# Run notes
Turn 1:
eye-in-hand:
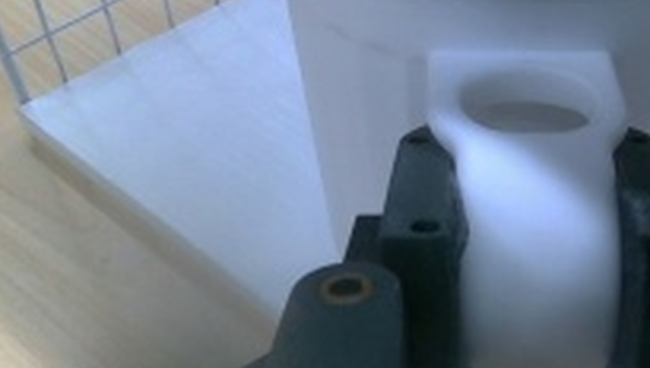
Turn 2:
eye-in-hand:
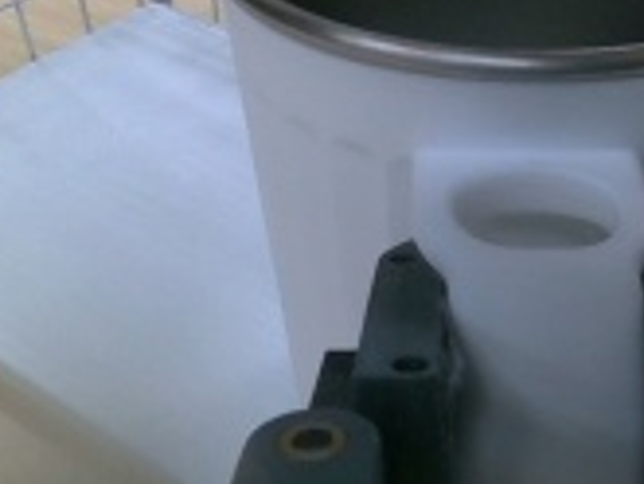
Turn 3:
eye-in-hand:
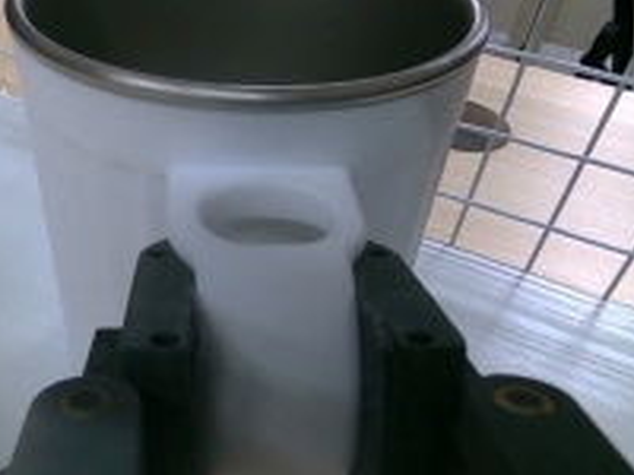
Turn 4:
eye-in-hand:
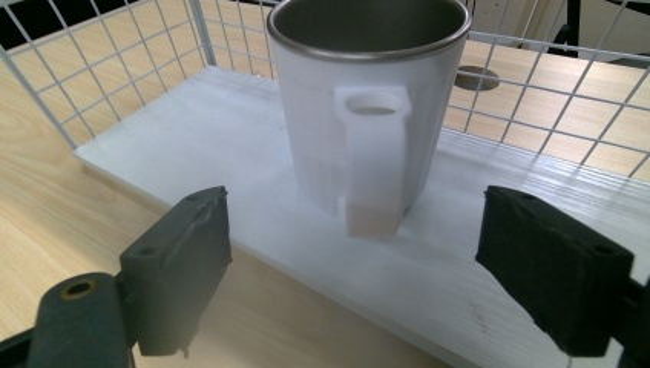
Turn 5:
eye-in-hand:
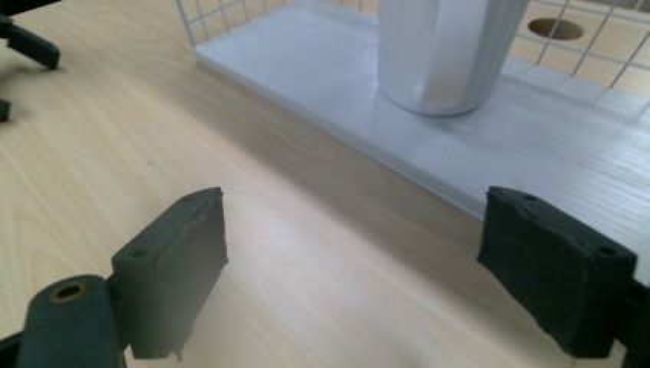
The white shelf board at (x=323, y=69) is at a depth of 27.0 cm.
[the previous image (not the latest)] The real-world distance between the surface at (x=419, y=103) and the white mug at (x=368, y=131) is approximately 4.0 cm.
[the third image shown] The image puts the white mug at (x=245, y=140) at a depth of 8.8 cm.
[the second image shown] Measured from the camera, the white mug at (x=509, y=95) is 8.7 cm away.
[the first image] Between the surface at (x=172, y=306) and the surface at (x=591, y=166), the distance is 18.0 cm.
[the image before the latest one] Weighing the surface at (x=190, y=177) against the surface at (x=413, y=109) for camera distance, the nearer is the surface at (x=413, y=109).
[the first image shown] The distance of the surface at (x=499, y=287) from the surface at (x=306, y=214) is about 16.1 cm.
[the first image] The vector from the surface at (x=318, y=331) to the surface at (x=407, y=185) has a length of 2.4 cm.
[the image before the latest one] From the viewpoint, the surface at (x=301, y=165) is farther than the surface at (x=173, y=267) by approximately 11.1 cm.
